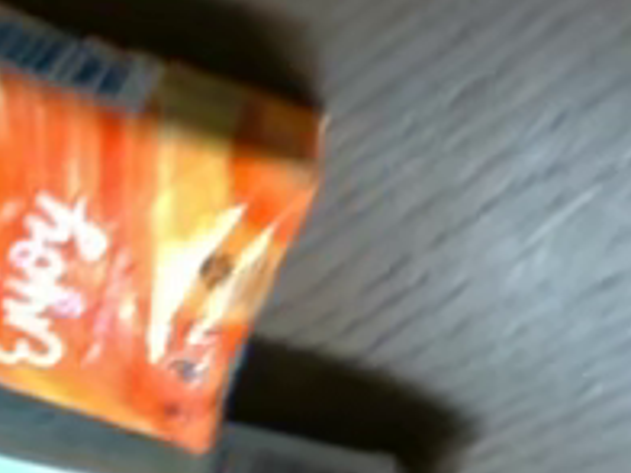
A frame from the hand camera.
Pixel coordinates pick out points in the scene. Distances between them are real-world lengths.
Input: How far off is the spot at pixel (507,72) from the spot at pixel (217,120)? Tell me briefly.
Output: Just about 4.3 cm.
Input: How far does the spot at pixel (123,403) lie from the point of view of this shot? Tell me briefly.
Output: Somewhere near 15.9 cm.
Input: Find the depth of the spot at pixel (507,72). Tell me briefly.
Output: It's 15.9 cm away.
Input: How far away from the viewer does the spot at pixel (468,281) sit? Tell me briefly.
Output: About 17.4 cm.
Input: depth from camera for the spot at pixel (600,127)
Tell me briefly.
Output: 16.1 cm, roughly.
Input: What's the depth to the spot at pixel (368,46)? Tell me briefly.
Output: Around 15.9 cm.
